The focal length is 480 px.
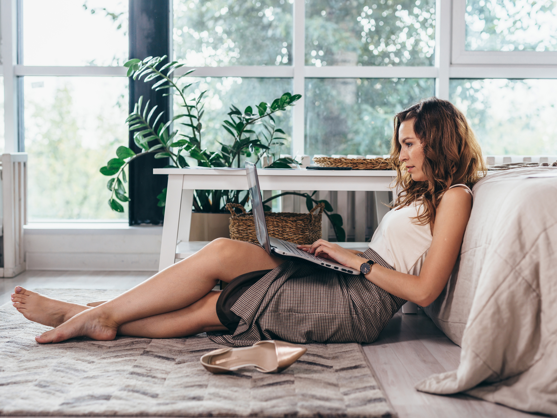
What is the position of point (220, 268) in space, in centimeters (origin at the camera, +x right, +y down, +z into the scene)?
(-16, 17, 136)

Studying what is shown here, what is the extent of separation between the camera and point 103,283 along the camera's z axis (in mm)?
2372

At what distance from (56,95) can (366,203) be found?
1918mm

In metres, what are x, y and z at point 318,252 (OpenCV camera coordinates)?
(0.12, 0.13, 1.43)

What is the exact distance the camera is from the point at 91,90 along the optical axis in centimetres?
281

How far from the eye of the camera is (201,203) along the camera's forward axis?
8.13ft

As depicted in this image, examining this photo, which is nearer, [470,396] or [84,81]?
[470,396]

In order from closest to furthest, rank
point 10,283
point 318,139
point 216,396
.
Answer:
point 216,396
point 10,283
point 318,139

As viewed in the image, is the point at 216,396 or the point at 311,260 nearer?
the point at 216,396

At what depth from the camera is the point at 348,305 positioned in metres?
1.33

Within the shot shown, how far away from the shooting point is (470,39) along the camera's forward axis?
2.73 meters

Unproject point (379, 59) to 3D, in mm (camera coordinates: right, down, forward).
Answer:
(571, -846, 2740)

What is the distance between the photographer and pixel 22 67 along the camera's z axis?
2.77m

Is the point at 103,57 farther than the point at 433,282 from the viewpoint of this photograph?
Yes

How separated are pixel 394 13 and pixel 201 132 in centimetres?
128

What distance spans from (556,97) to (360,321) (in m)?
2.24

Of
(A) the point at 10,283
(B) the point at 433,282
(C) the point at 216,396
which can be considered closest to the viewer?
(C) the point at 216,396

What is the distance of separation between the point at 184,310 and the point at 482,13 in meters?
2.38

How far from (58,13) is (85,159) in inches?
34.1

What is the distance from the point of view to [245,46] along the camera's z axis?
2.74m

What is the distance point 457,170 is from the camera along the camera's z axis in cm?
133

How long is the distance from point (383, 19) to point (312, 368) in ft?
7.08

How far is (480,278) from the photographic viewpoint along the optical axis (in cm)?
106
